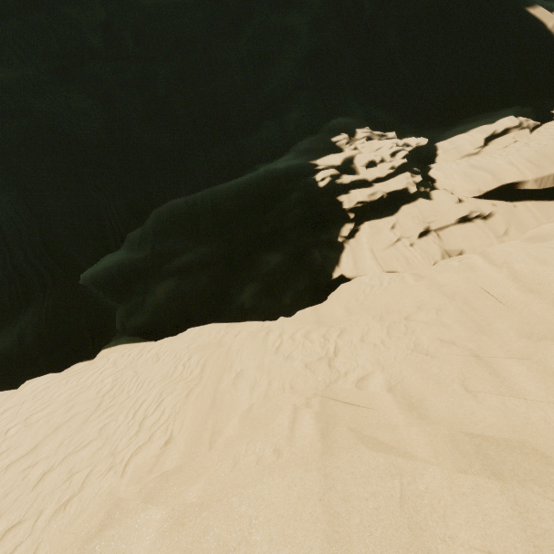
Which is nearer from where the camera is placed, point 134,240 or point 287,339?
point 287,339

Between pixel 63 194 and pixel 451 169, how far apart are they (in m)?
22.4

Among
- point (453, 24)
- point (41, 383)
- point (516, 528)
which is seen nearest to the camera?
point (516, 528)

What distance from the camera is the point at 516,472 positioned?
201 cm

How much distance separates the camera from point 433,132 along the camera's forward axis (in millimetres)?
17577

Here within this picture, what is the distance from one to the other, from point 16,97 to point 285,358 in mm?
22123

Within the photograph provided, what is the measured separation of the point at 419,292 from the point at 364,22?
19003mm

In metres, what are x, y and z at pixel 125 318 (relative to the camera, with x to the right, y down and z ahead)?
(-7.67, 2.13, 14.85)

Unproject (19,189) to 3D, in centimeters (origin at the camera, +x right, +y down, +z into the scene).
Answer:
(-1620, -552, 1835)

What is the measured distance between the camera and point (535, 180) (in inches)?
465

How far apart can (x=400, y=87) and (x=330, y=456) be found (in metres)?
22.0

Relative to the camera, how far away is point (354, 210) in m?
13.8

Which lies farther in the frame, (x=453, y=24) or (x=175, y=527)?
(x=453, y=24)

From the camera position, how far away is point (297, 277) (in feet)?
45.2

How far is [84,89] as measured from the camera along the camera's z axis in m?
16.6

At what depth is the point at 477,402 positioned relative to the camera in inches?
121

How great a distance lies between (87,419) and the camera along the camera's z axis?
7.36 meters

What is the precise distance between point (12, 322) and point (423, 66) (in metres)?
30.9

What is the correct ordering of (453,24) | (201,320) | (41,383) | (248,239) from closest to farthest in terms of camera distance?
(41,383) → (201,320) → (248,239) → (453,24)

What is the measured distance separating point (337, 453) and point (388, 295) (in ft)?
16.8

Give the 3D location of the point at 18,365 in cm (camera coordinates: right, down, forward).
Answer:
(-1650, 566, 1879)

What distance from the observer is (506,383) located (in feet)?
10.5

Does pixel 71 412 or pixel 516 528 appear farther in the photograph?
pixel 71 412
